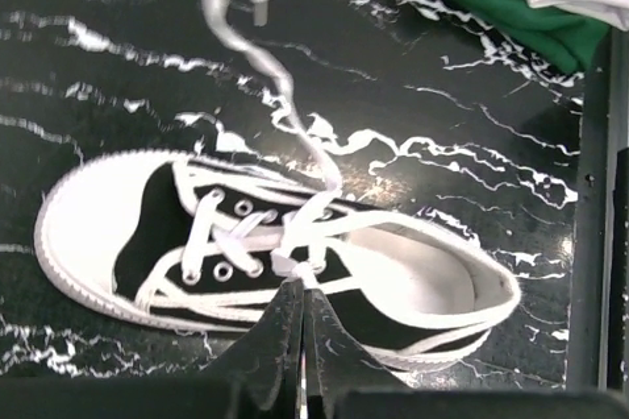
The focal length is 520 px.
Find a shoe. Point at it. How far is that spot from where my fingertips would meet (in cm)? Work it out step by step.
Where the fingertips would meet: pixel (307, 300), depth ≈ 14.9 cm
Shoe: pixel (161, 239), depth ≈ 25.5 cm
Forward = object depth - fingertip depth = 25.5 - 14.9 = 10.6 cm
Right of the fingertips ≈ -7.4 cm
Down from the fingertips ≈ -1.7 cm
Straight-line distance = √(forward² + right² + down²) = √(10.6² + (-7.4)² + (-1.7)²) = 13.0 cm
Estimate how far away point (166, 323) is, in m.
0.256
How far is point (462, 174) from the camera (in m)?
0.360
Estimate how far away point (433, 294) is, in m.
0.292
